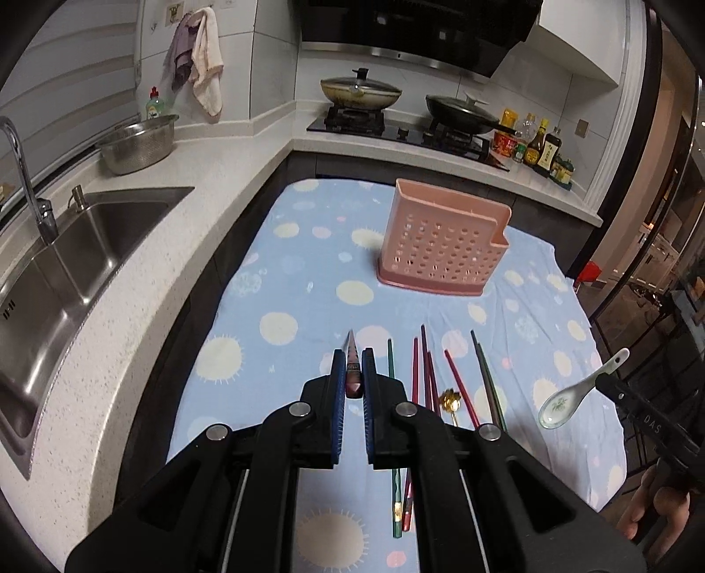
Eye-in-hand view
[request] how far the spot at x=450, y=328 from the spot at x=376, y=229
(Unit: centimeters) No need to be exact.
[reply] Roughly 24 centimeters in a straight line.
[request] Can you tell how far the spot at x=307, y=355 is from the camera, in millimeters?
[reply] I'd estimate 310 millimeters.
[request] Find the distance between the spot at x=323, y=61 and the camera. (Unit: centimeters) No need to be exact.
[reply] Depth: 96 centimeters.
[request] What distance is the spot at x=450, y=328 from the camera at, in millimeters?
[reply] It's roughly 367 millimeters from the lens.
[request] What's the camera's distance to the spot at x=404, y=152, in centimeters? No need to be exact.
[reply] I'd estimate 75 centimeters.
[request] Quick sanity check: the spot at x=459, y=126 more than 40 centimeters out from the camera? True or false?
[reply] true
